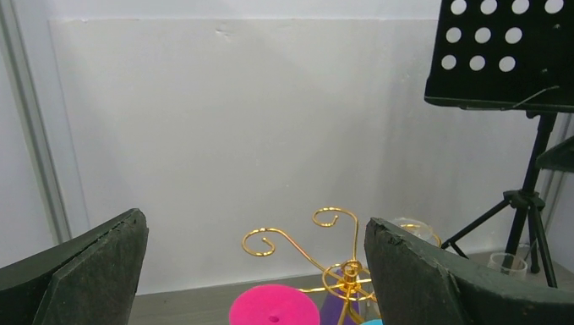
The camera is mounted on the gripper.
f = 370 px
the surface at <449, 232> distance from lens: 38.8 inches
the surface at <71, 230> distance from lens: 29.2 inches
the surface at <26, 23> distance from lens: 24.0 inches
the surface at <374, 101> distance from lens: 32.2 inches
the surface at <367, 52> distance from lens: 30.6 inches
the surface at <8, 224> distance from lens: 21.7 inches
